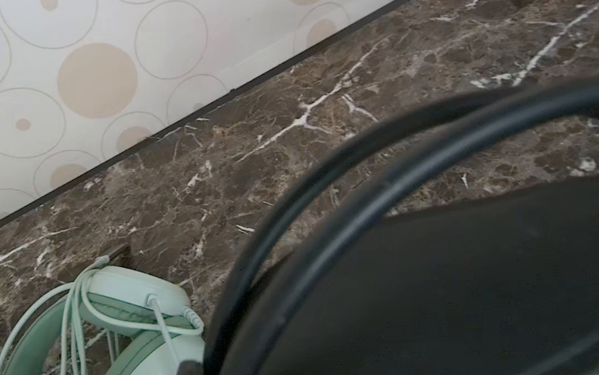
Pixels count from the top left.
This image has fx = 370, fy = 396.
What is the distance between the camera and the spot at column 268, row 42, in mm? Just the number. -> 563
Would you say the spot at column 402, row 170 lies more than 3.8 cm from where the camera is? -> yep
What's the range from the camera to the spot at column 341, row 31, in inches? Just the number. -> 24.1
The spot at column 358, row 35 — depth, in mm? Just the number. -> 579
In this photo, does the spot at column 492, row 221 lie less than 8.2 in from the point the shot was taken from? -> yep
